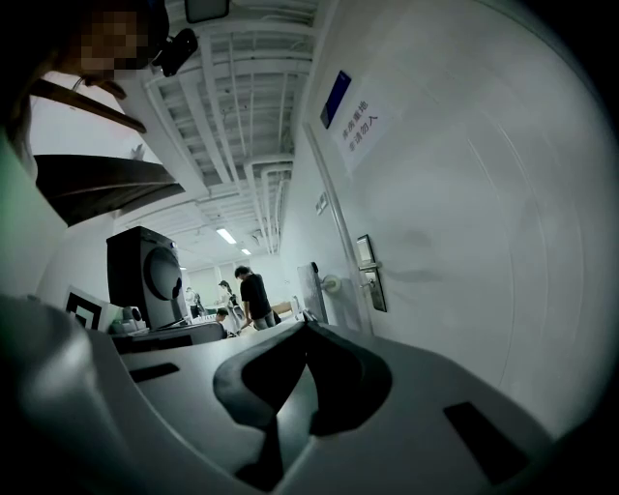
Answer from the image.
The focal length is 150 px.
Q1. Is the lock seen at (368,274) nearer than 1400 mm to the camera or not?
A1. Yes

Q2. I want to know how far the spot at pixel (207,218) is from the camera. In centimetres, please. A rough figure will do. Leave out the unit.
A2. 250

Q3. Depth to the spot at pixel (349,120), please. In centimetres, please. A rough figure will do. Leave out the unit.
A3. 46

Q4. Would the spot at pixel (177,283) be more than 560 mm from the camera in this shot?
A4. Yes

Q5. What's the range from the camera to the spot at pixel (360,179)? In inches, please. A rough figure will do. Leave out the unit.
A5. 21

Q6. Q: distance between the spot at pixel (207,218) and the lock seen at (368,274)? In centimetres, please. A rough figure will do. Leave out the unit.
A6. 302

